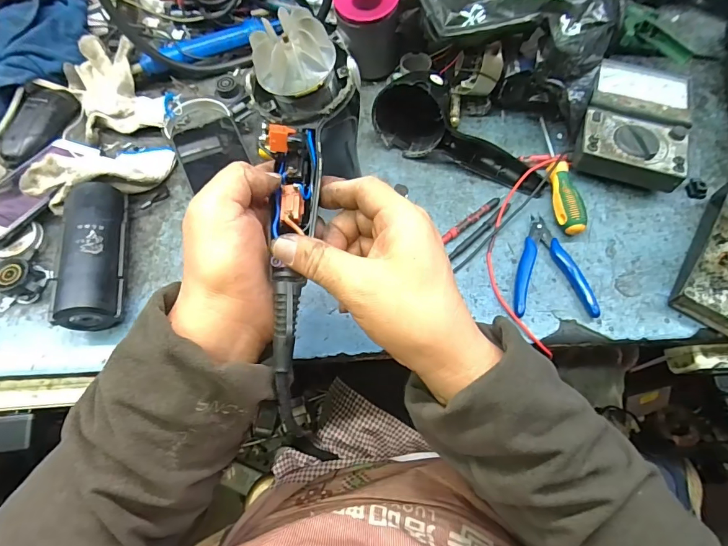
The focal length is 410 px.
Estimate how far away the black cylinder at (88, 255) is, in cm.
41.9
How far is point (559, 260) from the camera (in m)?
0.421
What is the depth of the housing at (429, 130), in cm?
47.9
